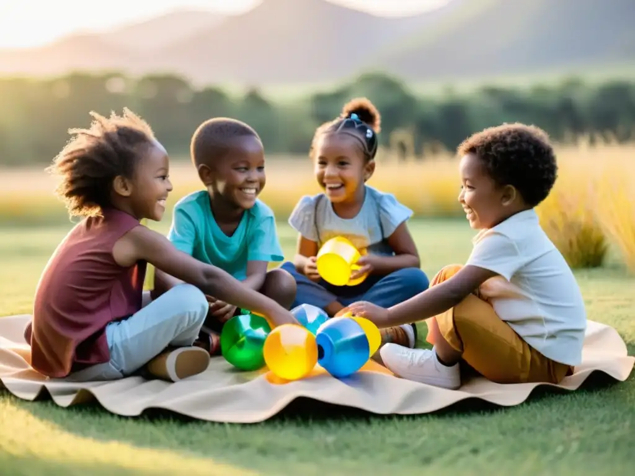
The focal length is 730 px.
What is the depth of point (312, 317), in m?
3.031
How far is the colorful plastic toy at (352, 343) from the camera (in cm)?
250.4
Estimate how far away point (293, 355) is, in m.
2.449
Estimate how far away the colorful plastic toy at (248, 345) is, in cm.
274.8
